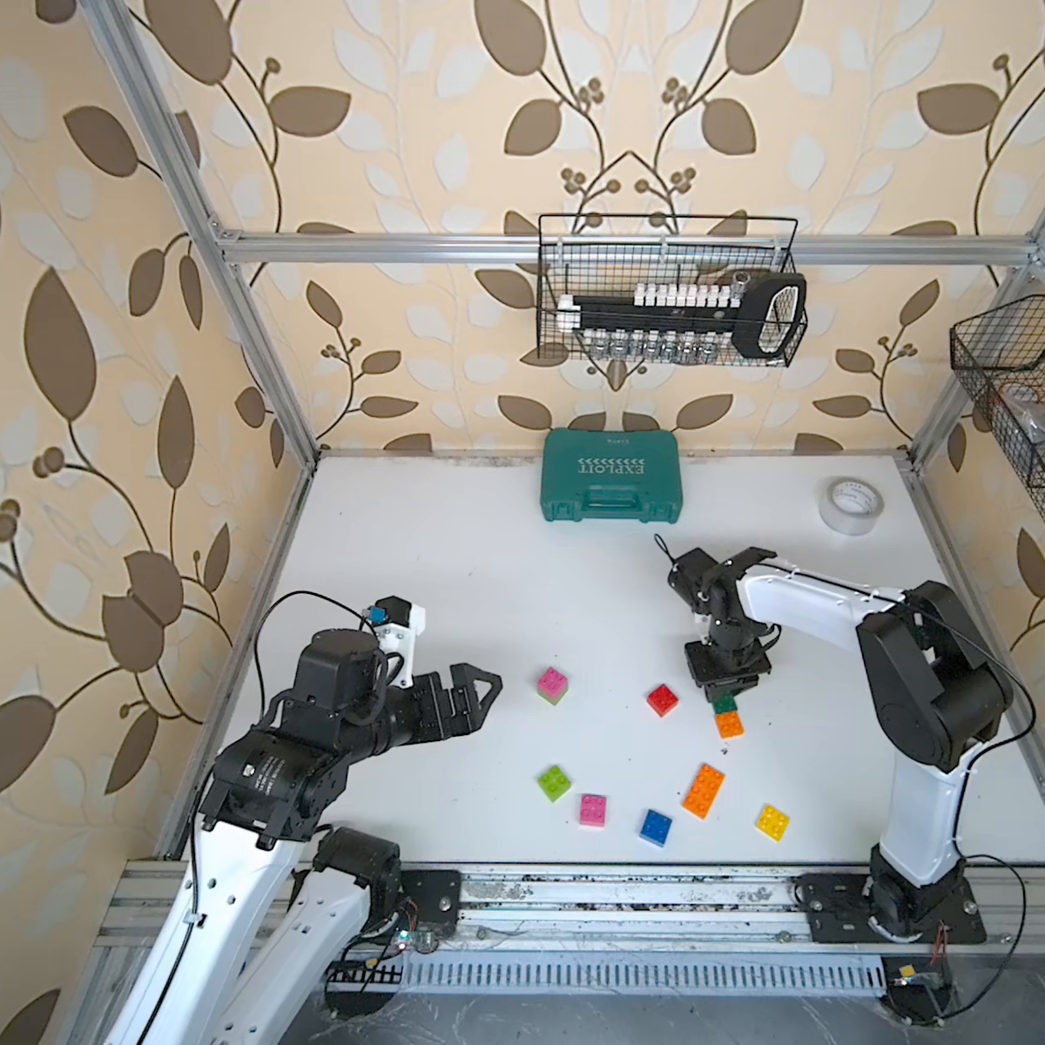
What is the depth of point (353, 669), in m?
0.538
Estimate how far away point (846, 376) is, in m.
1.120
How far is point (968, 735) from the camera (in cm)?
51.6
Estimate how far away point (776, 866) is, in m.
0.788
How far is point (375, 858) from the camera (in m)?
0.665
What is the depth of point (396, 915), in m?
0.735
